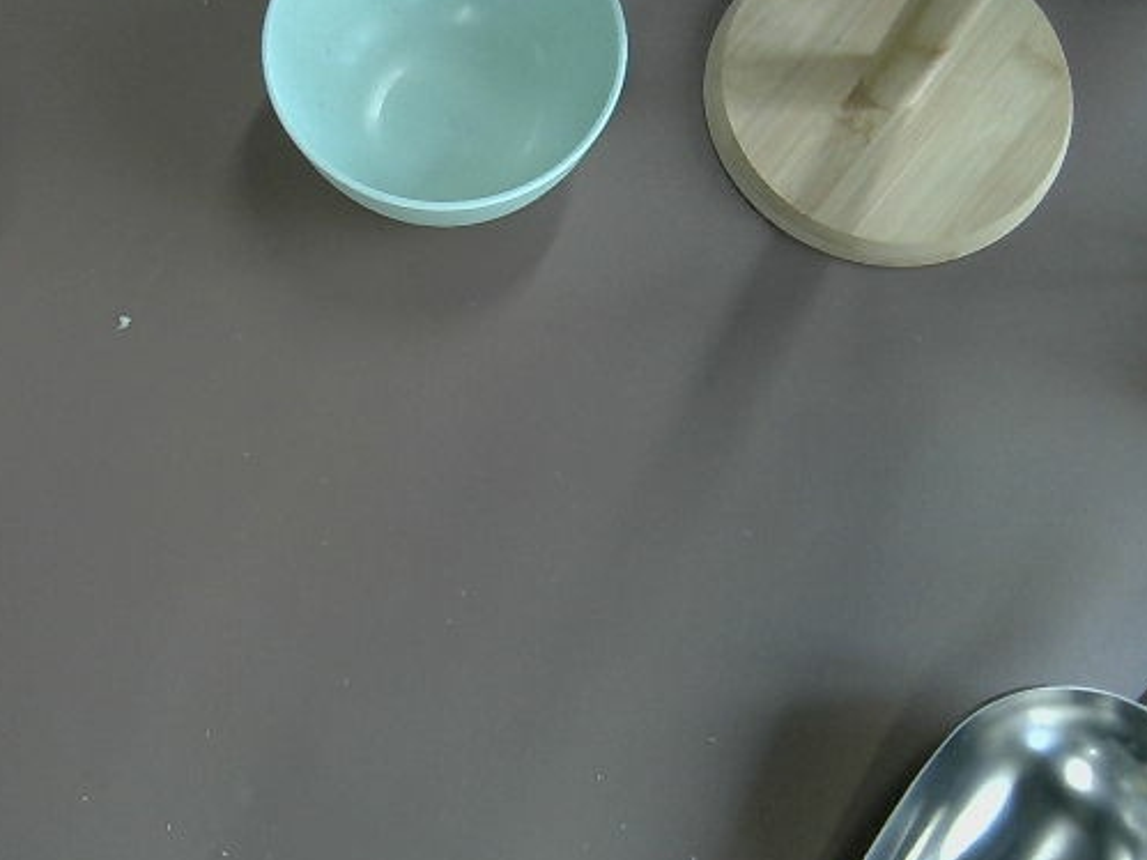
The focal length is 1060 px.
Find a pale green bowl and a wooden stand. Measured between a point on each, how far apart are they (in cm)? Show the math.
Pale green bowl: pixel (444, 37), depth ~ 43.7 cm
Wooden stand: pixel (888, 102), depth ~ 42.8 cm
Gap in the image plane ~ 18.1 cm
Depth gap = 43.7 - 42.8 = 0.9 cm
Total distance = sqrt(gap in the image plane**2 + depth gap**2) = sqrt(18.1**2 + 0.9**2) = 18.1 cm
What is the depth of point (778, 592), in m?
0.401
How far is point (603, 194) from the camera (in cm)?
43.8
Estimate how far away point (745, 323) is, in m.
0.425
